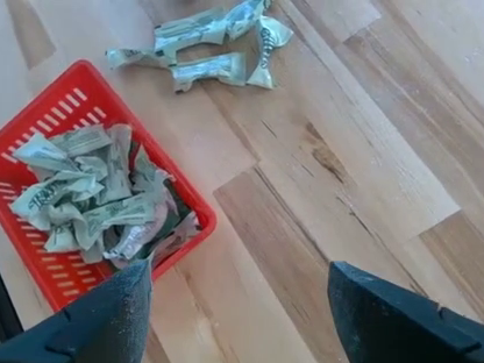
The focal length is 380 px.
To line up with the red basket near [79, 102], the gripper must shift left.
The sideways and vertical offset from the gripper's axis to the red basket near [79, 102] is 0.106m left and 0.033m up.
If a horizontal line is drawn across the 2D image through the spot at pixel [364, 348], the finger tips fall above it.
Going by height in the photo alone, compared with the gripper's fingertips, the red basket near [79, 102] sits higher.
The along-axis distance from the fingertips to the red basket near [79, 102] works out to 0.190m.
